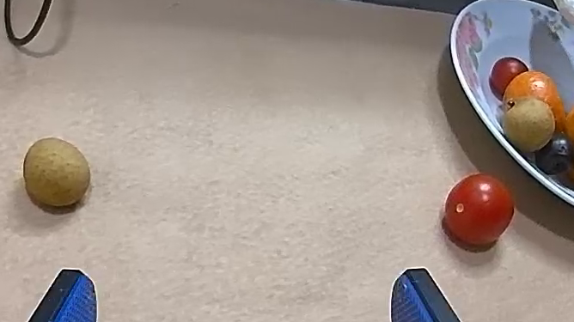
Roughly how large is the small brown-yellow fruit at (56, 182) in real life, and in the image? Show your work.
Actual size ≈ 2.6 cm
Edges: (56, 138), (56, 207)
Apparent size = 207 - 138 = 69 px
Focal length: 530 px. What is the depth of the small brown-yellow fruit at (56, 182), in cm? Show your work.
Depth = focal length × actual size / apparent size = 530 × 2.6 / 69 = 20.0 cm
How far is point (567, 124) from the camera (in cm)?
24.4
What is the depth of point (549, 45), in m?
0.315
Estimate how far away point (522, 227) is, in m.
0.230
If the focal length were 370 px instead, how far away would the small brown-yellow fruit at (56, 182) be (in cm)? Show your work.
Depth = focal length × actual size / apparent size = 370 × 2.6 / 69 = 13.9 cm
